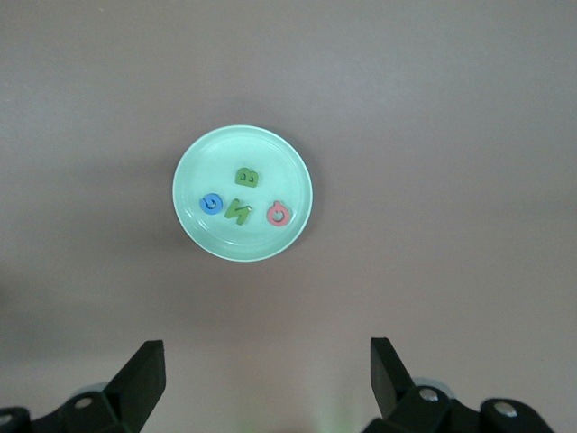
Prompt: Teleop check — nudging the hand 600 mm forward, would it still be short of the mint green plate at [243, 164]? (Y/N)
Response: N.

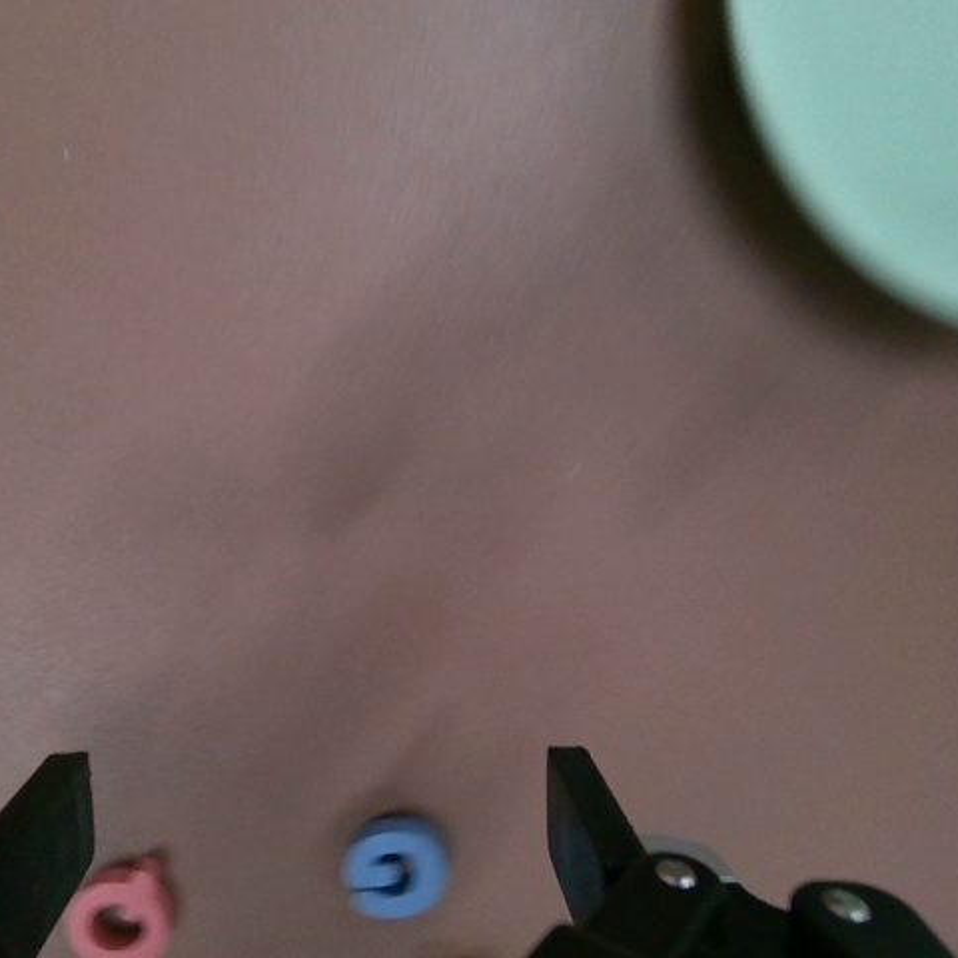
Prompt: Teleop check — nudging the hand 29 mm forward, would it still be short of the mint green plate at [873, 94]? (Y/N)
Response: Y.

